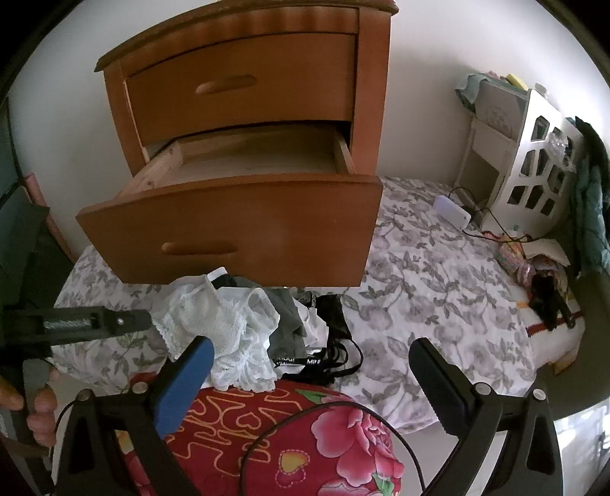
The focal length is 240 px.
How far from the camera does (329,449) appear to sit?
15.5cm

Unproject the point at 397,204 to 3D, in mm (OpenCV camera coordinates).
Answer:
(244, -176, 596)

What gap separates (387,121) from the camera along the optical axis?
57.7 cm

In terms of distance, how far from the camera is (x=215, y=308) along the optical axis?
0.669ft

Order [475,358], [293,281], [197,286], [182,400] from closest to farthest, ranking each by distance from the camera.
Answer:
[182,400] < [197,286] < [293,281] < [475,358]

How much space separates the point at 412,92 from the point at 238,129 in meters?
0.514

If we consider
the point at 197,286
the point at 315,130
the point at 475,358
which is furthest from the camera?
the point at 315,130

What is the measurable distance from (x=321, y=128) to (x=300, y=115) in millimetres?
124

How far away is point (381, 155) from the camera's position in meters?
0.667

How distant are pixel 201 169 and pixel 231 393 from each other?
1.361ft

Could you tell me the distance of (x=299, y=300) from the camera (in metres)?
0.401

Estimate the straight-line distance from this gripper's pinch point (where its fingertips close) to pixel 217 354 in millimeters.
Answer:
106

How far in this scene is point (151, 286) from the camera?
1.413 feet

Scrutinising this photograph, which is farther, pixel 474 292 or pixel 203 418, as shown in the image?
pixel 474 292

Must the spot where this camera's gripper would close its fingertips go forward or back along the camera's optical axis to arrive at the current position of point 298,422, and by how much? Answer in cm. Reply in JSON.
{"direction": "forward", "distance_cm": 4.7}

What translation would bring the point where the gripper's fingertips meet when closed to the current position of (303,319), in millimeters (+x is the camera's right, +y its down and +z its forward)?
(-9, 37, 204)

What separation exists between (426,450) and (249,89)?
59.9 cm

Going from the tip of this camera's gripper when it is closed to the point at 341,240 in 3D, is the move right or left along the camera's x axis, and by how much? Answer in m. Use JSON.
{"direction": "right", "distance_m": 0.031}

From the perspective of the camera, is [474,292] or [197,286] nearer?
[197,286]

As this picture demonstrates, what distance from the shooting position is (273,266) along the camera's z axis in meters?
0.259

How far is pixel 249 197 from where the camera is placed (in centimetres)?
19.2

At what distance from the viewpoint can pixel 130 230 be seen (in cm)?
21.2

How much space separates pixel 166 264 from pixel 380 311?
343 mm

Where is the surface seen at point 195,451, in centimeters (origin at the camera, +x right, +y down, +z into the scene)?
(-9.7, 15.8, 13.8)

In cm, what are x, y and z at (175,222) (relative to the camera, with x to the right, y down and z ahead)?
(-13.7, -4.7, 20.9)

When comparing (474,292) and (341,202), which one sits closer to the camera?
(341,202)

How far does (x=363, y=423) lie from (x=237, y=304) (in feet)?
0.559
